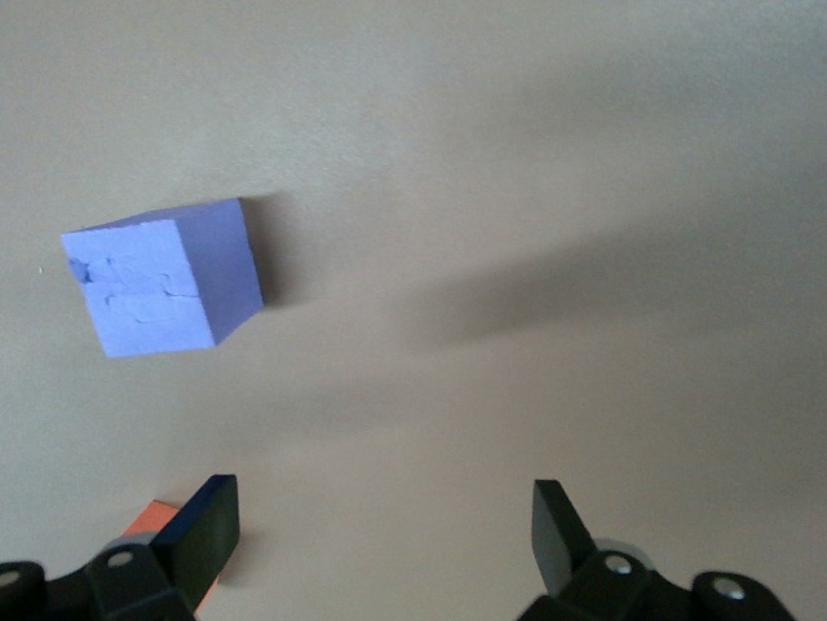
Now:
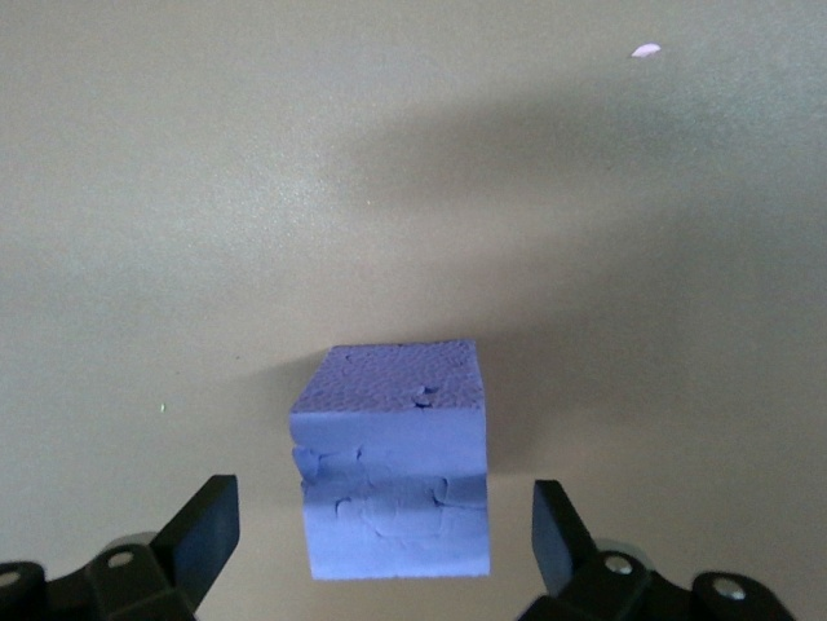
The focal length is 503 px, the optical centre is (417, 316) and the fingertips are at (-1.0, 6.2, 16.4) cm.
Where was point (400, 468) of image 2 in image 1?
[137, 269]
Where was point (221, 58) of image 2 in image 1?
out of view
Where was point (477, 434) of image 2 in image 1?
[176, 238]
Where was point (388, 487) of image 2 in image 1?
[134, 284]
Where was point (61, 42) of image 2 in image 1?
out of view
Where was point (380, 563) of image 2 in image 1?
[144, 342]
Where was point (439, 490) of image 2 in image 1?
[167, 284]
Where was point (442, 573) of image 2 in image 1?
[185, 347]
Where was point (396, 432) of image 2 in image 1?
[128, 242]
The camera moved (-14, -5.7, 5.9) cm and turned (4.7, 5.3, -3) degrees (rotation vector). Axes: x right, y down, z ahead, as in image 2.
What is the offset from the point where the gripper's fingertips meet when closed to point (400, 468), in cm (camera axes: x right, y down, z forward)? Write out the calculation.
In image 1: (137, 269)
Lens distortion: small
With the camera's turn undone = (137, 269) rotated by (-4.7, -5.3, 3) degrees = (76, 292)
Disparity in x = 76 - 400 = -324 px
Pixels from centre = 76 - 417 = -341 px
Depth = (focal length * move right - pixels from centre * move ahead) / disparity = (503 * (-14) - (-341) * 5.9) / (-324) = (-7042 - (-2011.9)) / (-324) = -5030.1 / (-324) = 15.5 cm
Right of the camera = (x - centre x) * depth / focal length = (400 - 417) * 15.5 / 503 = -0.5 cm
Down from the camera = (y - centre y) * depth / focal length = (468 - 316) * 15.5 / 503 = 4.7 cm
From the fingertips = (right, down, depth) - fingertips = (-0.5, 4.7, 15.5) - (-1.0, 6.2, 16.4) = (0.5, -1.5, -0.9) cm
Is that point where the fingertips would close? maybe
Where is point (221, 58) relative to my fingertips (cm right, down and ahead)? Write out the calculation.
In image 1: out of view, so can't triangulate
Estimated depth ≈ 17.9 cm
Right of the camera ≈ -7.1 cm
Down from the camera ≈ -9.3 cm
From the fingertips = (right, down, depth) - fingertips = (-7.1, -9.3, 17.9) - (-1.0, 6.2, 16.4) = (-6.1, -15.5, 1.5) cm
Is that point where the fingertips would close? no
